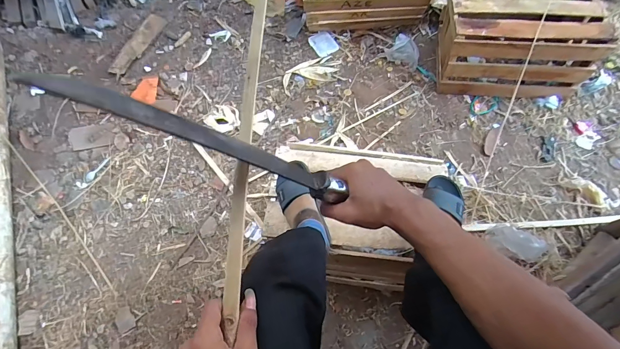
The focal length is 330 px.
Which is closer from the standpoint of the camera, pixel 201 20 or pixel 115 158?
pixel 115 158

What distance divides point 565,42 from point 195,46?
187.1cm

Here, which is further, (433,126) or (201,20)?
(201,20)

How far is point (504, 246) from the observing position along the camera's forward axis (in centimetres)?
114.3

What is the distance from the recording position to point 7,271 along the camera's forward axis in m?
1.262

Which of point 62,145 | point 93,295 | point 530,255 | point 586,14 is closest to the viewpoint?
point 530,255

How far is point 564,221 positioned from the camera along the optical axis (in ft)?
4.204

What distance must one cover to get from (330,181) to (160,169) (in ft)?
4.290

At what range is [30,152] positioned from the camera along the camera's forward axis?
155.4 cm

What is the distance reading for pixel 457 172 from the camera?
1.436 m

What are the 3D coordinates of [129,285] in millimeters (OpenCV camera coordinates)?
(-703, 429, 1264)

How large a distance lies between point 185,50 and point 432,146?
143.4 cm

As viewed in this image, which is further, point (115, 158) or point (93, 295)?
point (115, 158)

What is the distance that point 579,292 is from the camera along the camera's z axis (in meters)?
0.951

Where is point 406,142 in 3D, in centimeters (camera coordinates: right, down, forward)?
(45.0, -14.9, 152.3)

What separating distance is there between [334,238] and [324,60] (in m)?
1.213

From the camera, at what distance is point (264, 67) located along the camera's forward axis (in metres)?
1.745

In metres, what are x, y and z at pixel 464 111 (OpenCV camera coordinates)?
(0.758, -0.308, 1.593)

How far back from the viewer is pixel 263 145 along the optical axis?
60.13 inches

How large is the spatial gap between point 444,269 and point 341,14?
65.10 inches

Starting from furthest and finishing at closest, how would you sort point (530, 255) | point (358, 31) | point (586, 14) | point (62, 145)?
point (358, 31) → point (62, 145) → point (586, 14) → point (530, 255)

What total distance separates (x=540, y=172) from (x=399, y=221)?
4.577 ft

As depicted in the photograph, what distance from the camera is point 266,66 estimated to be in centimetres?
175.8
